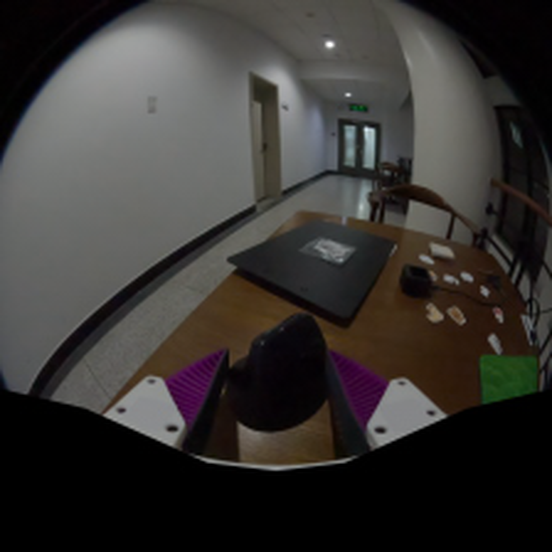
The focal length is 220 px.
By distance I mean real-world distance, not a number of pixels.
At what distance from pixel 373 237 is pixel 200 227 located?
191.7 cm

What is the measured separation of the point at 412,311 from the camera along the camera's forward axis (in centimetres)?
26.9

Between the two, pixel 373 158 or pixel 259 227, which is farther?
pixel 373 158

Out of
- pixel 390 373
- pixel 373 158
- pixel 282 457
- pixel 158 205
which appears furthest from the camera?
pixel 373 158

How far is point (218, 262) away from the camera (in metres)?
1.942

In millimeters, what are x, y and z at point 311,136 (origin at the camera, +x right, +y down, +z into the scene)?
(819, -3218, 4221)

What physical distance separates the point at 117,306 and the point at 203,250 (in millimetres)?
1083

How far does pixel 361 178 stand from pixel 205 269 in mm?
5925

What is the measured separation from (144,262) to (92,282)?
0.509 metres

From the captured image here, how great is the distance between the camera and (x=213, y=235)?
226.2 centimetres

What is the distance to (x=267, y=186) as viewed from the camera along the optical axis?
11.322 ft

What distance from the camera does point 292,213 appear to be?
118.48 inches

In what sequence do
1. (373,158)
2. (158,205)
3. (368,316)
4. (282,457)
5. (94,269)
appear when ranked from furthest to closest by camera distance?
1. (373,158)
2. (158,205)
3. (94,269)
4. (368,316)
5. (282,457)

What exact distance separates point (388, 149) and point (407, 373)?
665.2 cm

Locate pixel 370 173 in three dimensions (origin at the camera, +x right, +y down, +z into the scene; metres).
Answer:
(2.793, -3.004, 5.440)

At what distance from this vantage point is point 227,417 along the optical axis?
16.3 cm

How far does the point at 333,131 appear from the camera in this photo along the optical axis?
5139 millimetres

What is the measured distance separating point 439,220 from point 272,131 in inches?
108.48

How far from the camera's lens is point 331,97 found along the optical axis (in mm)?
4176

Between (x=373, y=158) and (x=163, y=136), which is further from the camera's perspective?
(x=373, y=158)

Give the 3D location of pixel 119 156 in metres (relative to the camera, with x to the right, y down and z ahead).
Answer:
(-1.068, -0.808, 0.982)

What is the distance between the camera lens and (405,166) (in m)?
4.056

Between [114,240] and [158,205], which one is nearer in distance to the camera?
[114,240]
